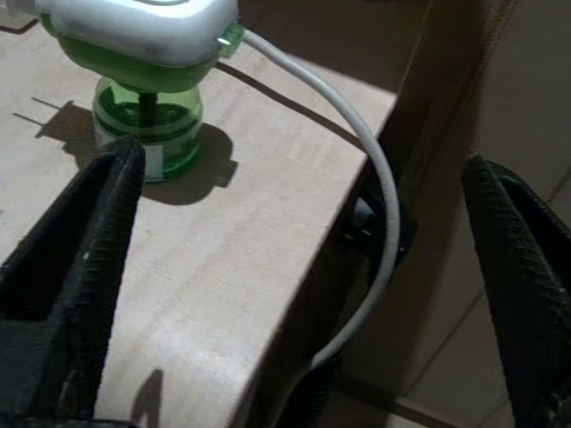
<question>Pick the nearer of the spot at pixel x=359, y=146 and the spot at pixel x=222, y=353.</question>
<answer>spot at pixel x=222, y=353</answer>
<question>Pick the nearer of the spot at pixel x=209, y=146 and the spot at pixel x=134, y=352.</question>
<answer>spot at pixel x=134, y=352</answer>
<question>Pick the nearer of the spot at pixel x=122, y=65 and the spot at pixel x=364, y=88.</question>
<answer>spot at pixel x=122, y=65</answer>
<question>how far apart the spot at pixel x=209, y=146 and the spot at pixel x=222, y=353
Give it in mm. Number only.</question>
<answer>108</answer>
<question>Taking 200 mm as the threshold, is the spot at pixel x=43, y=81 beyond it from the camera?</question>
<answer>yes</answer>
